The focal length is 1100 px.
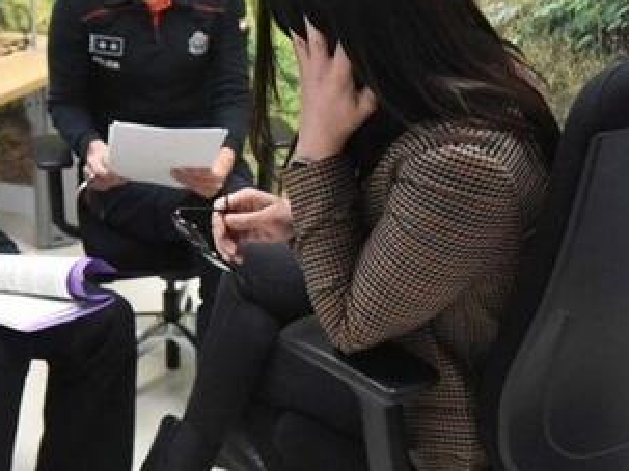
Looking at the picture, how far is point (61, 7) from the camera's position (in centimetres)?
252

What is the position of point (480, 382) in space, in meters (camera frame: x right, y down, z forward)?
(0.19, 0.17, 1.25)

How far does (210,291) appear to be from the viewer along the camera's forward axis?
7.96 feet

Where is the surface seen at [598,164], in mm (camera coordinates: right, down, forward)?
(273, -67, 1068)

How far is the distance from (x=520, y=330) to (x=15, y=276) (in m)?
0.91

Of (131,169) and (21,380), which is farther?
(131,169)

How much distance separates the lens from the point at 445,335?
133 centimetres

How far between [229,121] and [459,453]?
1.47 meters

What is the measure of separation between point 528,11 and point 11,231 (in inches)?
70.5

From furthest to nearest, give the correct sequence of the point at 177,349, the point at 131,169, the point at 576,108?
the point at 177,349, the point at 131,169, the point at 576,108

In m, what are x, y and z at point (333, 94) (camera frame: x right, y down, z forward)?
(0.02, -0.16, 1.27)

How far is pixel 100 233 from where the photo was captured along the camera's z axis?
8.10 ft

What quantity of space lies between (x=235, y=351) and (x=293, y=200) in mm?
284

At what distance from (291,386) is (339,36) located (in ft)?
1.65

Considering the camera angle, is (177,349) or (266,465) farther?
(177,349)

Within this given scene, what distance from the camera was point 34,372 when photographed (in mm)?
2736

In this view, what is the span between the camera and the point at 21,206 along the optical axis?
147 inches

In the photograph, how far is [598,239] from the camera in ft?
3.66

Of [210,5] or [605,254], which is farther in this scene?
[210,5]

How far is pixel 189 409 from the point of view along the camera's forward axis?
1600 mm

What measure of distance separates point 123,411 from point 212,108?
3.10 feet

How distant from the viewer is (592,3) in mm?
3067

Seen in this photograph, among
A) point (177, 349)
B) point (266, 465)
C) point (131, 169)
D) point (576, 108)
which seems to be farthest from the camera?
point (177, 349)
